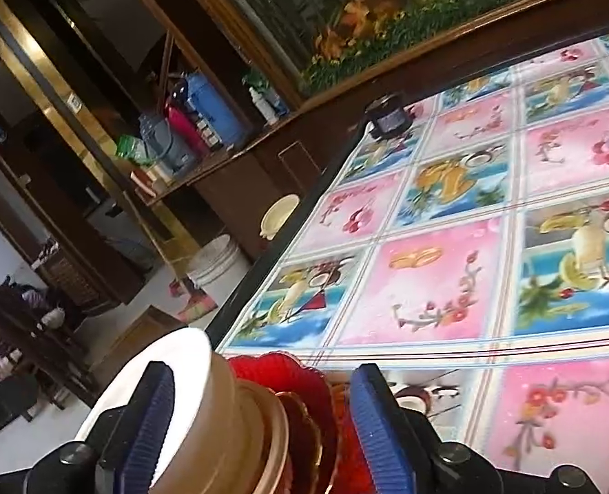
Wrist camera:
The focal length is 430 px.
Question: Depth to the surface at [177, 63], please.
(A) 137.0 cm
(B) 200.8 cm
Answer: (B)

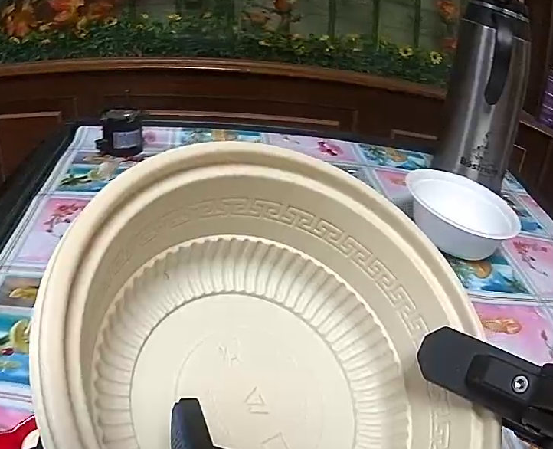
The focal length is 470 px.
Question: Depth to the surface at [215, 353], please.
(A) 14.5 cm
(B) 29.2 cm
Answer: (A)

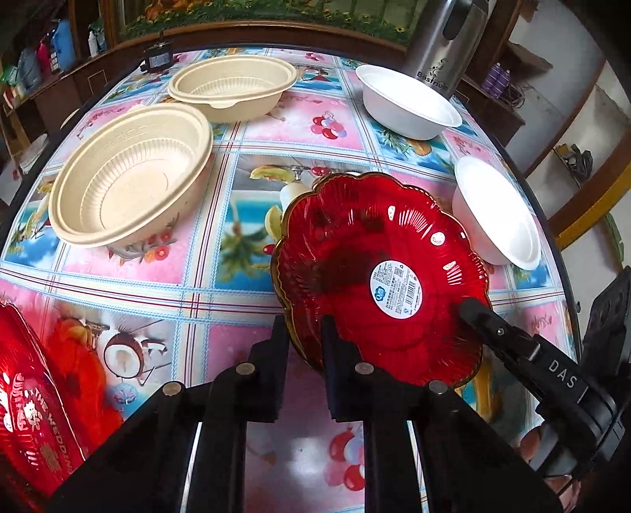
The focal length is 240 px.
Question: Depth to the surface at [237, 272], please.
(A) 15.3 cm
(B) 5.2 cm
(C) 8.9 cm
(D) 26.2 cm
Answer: (A)

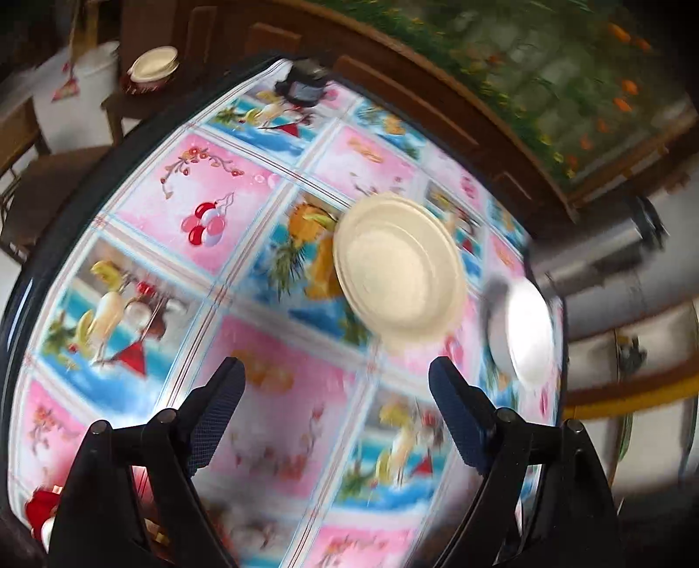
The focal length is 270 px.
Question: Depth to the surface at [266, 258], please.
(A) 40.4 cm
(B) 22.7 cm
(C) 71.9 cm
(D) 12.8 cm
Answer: (B)

